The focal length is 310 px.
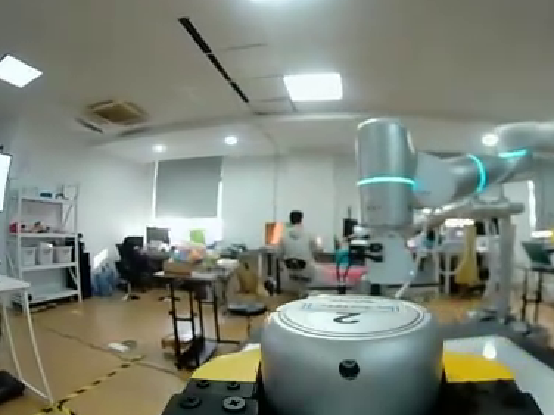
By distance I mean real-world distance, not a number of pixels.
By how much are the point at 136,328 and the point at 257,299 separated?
1435 mm

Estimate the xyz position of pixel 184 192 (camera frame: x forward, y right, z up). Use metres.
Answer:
(5.369, -1.643, 0.273)

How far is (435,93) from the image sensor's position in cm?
312.4

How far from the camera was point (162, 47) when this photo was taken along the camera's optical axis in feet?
8.062

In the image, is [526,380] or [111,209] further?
[111,209]

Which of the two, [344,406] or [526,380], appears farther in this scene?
[526,380]

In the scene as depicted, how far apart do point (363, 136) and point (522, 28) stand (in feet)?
8.062

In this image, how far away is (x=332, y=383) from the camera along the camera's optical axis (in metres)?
0.065

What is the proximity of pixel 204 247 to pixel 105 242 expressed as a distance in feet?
11.882

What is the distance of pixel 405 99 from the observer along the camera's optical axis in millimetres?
3408

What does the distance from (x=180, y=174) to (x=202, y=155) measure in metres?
0.519

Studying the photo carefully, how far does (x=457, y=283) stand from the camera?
3660 millimetres

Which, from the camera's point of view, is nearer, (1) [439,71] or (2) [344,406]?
(2) [344,406]

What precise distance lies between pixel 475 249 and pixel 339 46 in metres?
2.953

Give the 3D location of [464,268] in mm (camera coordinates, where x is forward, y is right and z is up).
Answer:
(3390, 2348, -788)

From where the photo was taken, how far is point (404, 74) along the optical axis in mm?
2837

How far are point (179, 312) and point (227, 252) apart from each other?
1523mm

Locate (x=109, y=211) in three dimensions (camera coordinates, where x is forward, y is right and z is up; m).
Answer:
(5.057, -3.050, -0.038)

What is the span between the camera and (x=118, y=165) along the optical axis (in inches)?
206.99

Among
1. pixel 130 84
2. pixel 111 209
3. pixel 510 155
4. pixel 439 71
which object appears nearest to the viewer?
pixel 510 155

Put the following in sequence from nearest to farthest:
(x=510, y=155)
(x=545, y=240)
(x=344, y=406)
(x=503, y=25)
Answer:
(x=344, y=406) → (x=510, y=155) → (x=503, y=25) → (x=545, y=240)

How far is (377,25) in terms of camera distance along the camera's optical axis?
2115 millimetres

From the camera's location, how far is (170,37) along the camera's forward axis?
2316 mm
